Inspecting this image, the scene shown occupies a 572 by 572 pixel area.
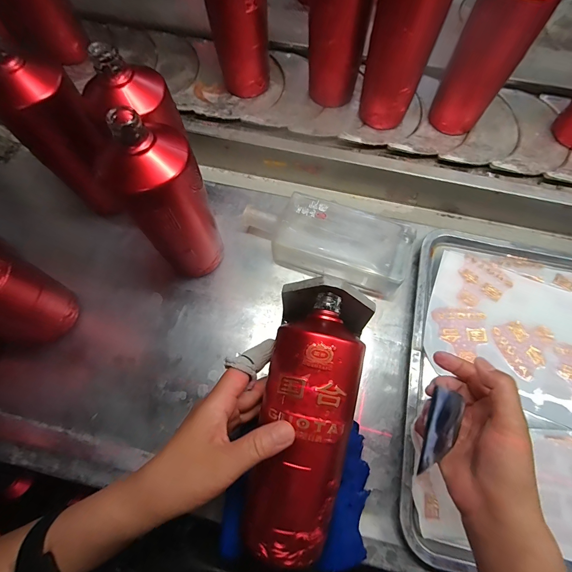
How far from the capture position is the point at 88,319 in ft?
1.367

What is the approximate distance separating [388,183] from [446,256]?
0.141 metres

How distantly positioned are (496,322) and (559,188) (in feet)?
0.795

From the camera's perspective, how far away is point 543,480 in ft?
1.057

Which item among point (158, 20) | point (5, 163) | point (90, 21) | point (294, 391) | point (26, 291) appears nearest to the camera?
point (294, 391)

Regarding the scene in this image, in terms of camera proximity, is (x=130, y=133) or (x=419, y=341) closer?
(x=130, y=133)

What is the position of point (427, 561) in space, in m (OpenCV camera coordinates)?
(0.135, 0.262, 0.289)

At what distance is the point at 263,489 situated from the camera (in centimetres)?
25.2

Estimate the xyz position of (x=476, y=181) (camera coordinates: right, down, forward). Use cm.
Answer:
(27.1, -14.8, 44.3)

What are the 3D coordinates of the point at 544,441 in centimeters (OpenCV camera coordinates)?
(29.0, 17.4, 33.9)

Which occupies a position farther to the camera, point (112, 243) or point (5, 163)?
point (5, 163)

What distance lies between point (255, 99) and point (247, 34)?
93mm

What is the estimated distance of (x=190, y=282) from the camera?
0.427 m

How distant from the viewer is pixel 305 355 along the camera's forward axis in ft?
0.822

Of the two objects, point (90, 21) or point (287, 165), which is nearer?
point (287, 165)

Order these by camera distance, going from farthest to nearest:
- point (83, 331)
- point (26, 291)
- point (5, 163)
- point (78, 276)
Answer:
point (5, 163) → point (78, 276) → point (83, 331) → point (26, 291)

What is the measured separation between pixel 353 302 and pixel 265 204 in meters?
0.251

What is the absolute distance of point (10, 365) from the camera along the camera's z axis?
39.7cm

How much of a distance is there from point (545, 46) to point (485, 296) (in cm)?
50.1

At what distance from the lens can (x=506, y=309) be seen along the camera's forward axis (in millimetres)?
404

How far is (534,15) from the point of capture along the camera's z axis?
0.346 metres

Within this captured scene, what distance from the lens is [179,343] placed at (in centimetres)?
39.8
